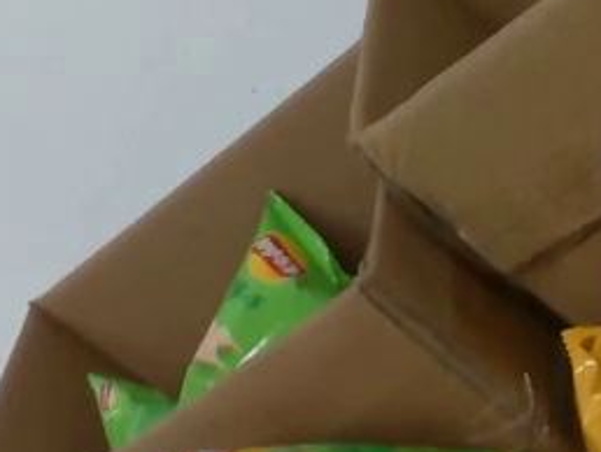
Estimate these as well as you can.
Query: Measure how far pixel <154, 203> and pixel <303, 448> are from each other.
(A) 30 inches
(B) 13 inches
(C) 19 inches
Result: B
Query: I want to know how far pixel <154, 203> is from the camera.
(A) 33 inches
(B) 57 inches
(C) 98 inches
(D) 169 inches
Result: A
Query: Find the distance between pixel <597, 196> and the camera.
(A) 90 inches
(B) 21 inches
(C) 43 inches
(D) 10 inches
Result: B
